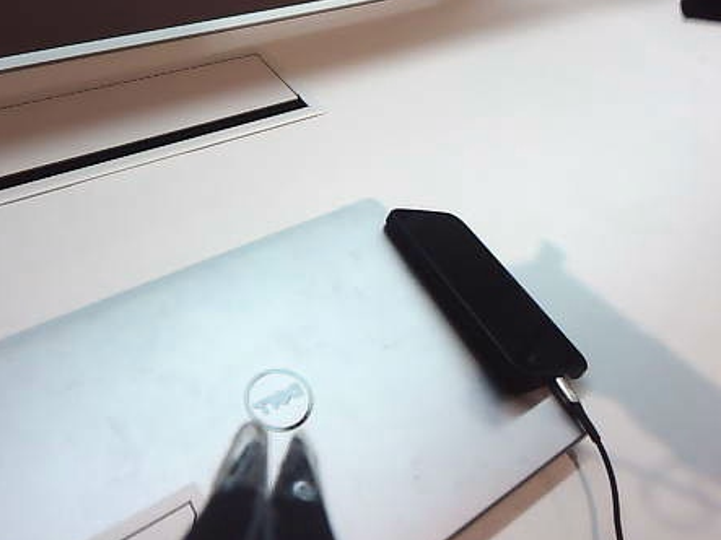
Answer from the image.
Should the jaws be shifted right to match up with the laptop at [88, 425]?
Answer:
no
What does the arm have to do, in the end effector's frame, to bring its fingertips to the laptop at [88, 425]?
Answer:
left by 0.131 m, then down by 0.232 m, then forward by 0.216 m
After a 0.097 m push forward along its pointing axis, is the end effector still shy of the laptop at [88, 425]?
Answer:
yes
